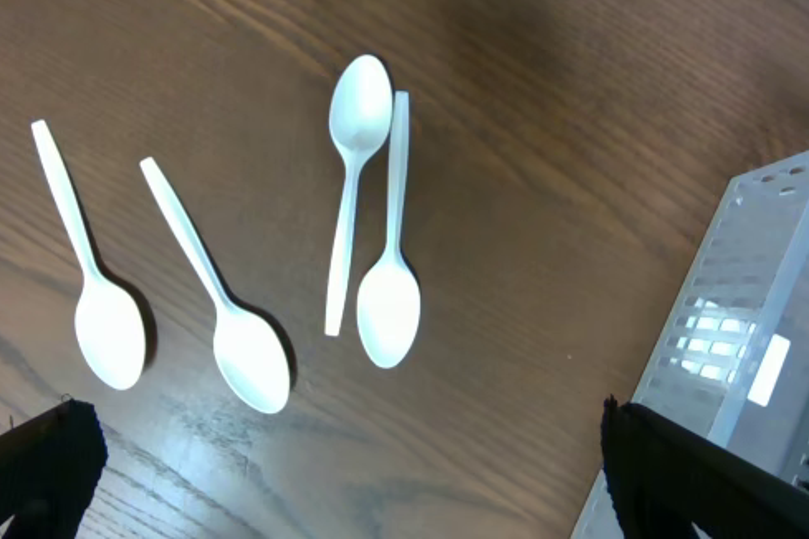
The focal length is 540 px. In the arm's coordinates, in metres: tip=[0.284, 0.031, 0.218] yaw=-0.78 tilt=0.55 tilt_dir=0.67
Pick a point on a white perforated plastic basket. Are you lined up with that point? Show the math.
White perforated plastic basket: at (796, 200)
Going straight down, the gripper lands at: (314, 333)
Gap right in the image ≈ 0.251 m
Gap up in the image ≈ 0.075 m
Image right, in the arm's axes = (cos(yaw), sin(yaw)) = (cos(-0.78), sin(-0.78)) = (0.711, -0.703)
Image up, in the arm's axes = (-sin(yaw), cos(yaw)) = (0.703, 0.711)
Move = gap right × image right + gap up × image up = 0.251 × (0.711, -0.703) + 0.075 × (0.703, 0.711) = (0.231, -0.123) m
Target = tip + move = (0.284, 0.031) + (0.231, -0.123) = (0.515, -0.092) m
Distance to move = √(0.231² + (-0.123)²) = 0.262 m
Lined up (within 0.02 m)? 0.262 ≥ 0.02, so no
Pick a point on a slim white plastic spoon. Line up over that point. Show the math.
Slim white plastic spoon: at (387, 293)
Going straight down, the gripper lands at: (314, 333)
Gap right in the image ≈ 0.043 m
Gap up in the image ≈ 0.025 m
Image right, in the arm's axes = (cos(yaw), sin(yaw)) = (cos(-0.78), sin(-0.78)) = (0.711, -0.703)
Image up, in the arm's axes = (-sin(yaw), cos(yaw)) = (0.703, 0.711)
Move = gap right × image right + gap up × image up = 0.043 × (0.711, -0.703) + 0.025 × (0.703, 0.711) = (0.048, -0.012) m
Target = tip + move = (0.284, 0.031) + (0.048, -0.012) = (0.332, 0.019) m
Distance to move = √(0.048² + (-0.012)²) = 0.049 m
Lined up already (within 0.02 m)? 0.049 ≥ 0.02, so no
